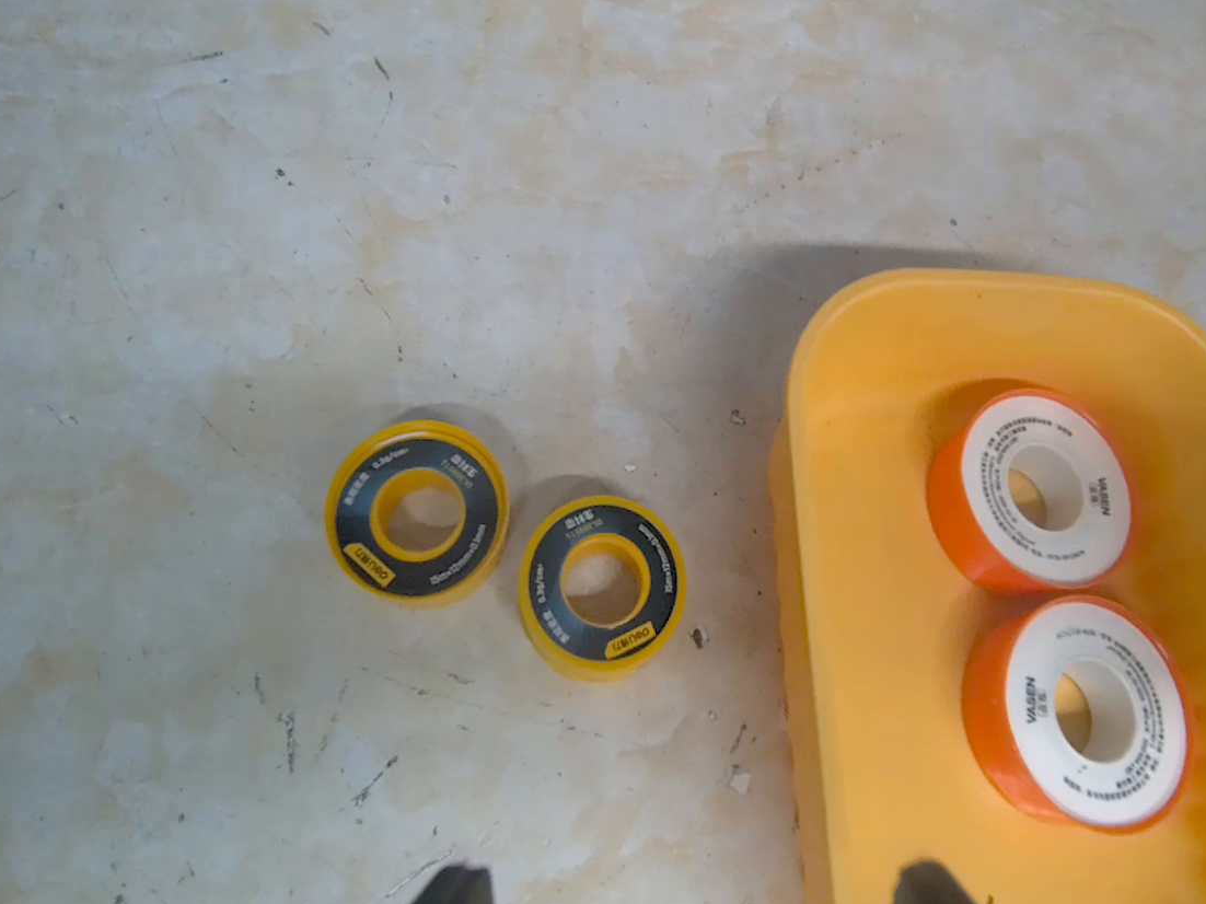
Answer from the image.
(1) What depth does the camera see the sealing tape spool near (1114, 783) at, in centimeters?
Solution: About 23.3 cm
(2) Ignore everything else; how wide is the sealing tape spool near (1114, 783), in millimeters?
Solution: About 72 mm
